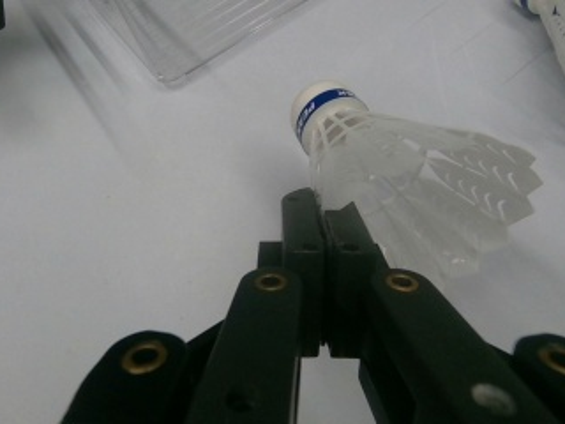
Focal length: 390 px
How far away from the viewer does the spot at (x=142, y=161) sit? (Unit: inches) Answer in JSON. Answer: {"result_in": 7.7}
From where the camera stands, is the spot at (x=43, y=202) or the spot at (x=196, y=20) closer? Answer in JSON. Answer: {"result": "spot at (x=43, y=202)"}
How much is the distance from the spot at (x=43, y=202) to the spot at (x=106, y=96)? (Unit: inches) Answer in JSON. Answer: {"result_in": 2.8}
